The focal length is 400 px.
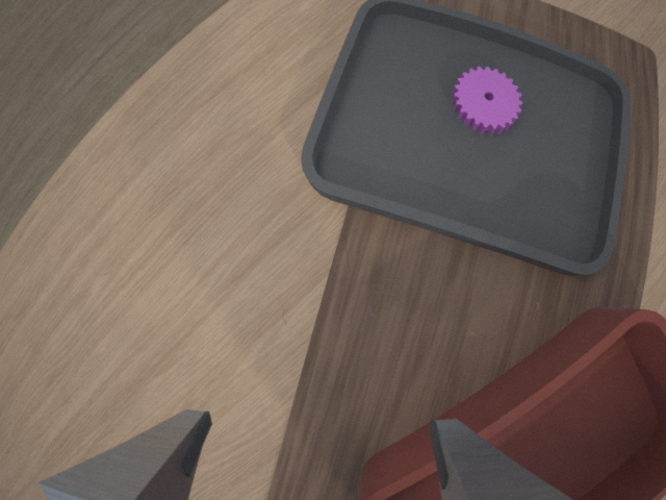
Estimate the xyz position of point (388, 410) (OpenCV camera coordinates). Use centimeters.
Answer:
(3.6, 10.5, 24.4)

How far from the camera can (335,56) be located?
27.5cm

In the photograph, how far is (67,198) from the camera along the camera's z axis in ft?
0.961

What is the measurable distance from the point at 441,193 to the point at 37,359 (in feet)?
1.198

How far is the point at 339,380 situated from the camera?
25.0 centimetres

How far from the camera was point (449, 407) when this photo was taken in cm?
24.0

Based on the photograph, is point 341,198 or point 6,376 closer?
point 341,198

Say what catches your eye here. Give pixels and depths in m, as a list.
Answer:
- bin (584, 425): 0.223 m
- gear (486, 100): 0.243 m
- tray (458, 168): 0.252 m

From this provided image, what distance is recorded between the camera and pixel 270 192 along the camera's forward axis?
0.270 meters

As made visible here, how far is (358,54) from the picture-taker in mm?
269

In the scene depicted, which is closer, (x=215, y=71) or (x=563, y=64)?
(x=563, y=64)

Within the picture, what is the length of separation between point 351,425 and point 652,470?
22.2 cm

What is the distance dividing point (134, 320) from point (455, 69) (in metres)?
0.300

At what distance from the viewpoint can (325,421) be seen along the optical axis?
24.9cm

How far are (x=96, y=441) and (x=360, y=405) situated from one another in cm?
22.7

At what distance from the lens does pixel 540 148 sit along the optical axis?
246 mm

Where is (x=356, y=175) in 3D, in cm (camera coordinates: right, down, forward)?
(1.5, -4.9, 25.9)
